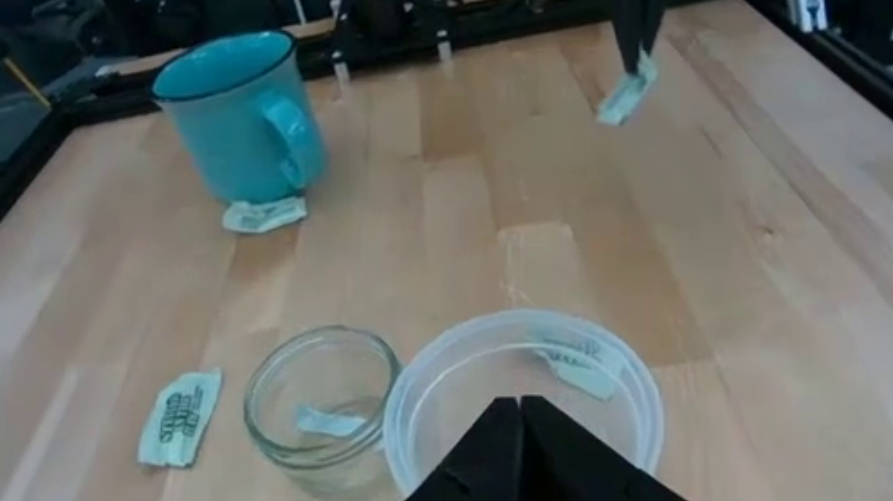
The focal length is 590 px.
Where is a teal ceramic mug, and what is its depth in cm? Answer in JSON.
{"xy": [231, 98], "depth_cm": 38.6}
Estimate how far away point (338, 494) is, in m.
0.273
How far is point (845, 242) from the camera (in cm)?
33.1
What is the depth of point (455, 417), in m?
0.265
